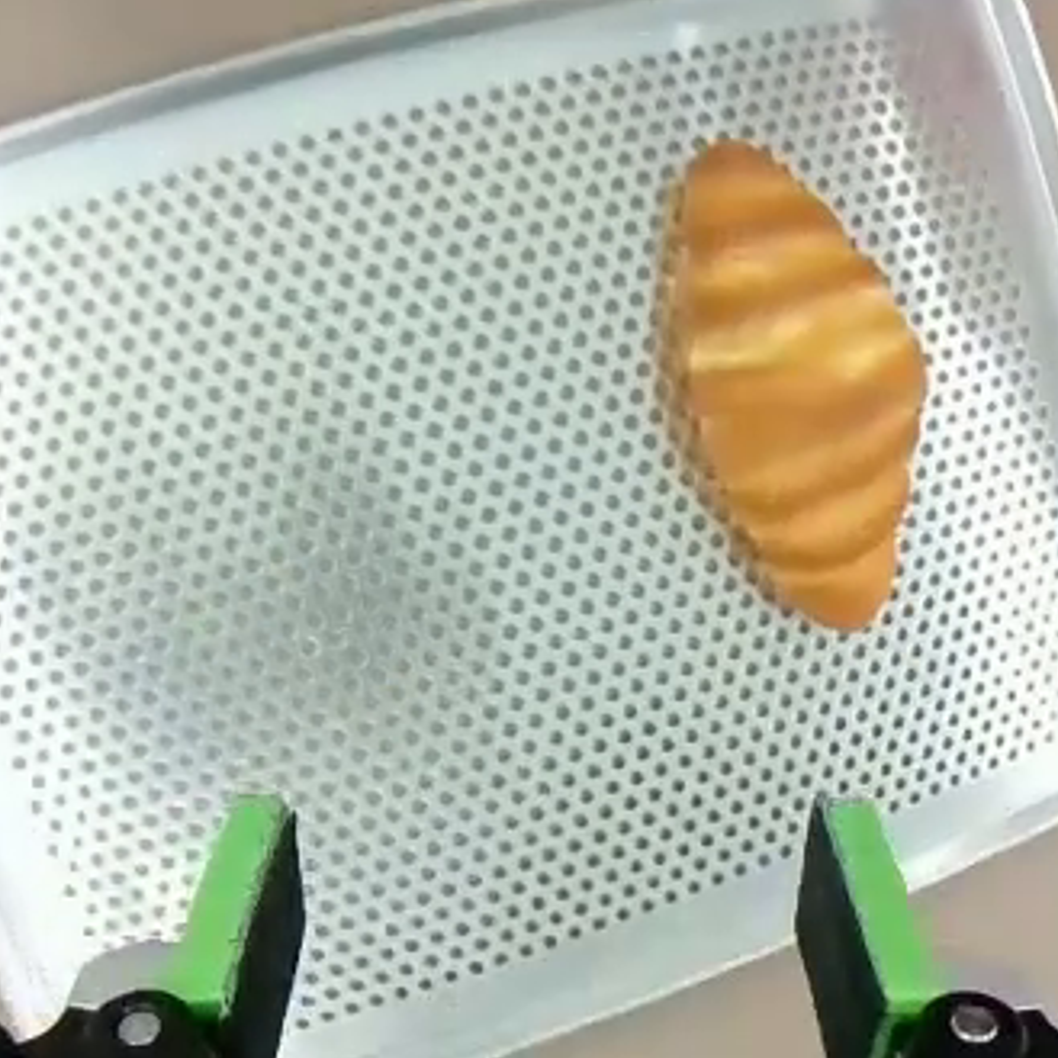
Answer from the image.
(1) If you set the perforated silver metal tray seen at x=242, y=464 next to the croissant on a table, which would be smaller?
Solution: croissant
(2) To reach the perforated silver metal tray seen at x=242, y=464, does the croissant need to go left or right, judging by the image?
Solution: left
